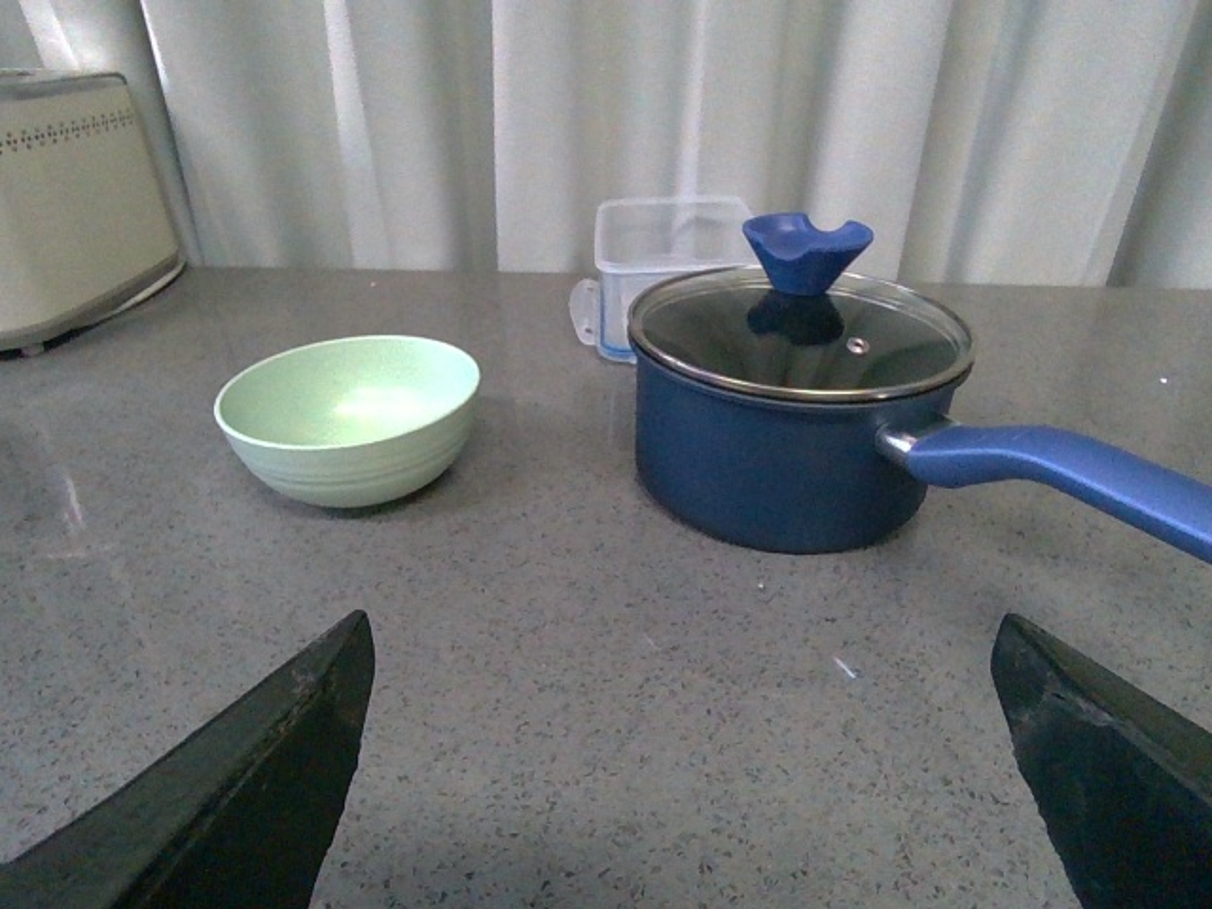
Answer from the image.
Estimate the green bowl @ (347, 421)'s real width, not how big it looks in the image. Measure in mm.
I'd estimate 124 mm.

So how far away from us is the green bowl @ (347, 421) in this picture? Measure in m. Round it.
The depth is 0.45 m.

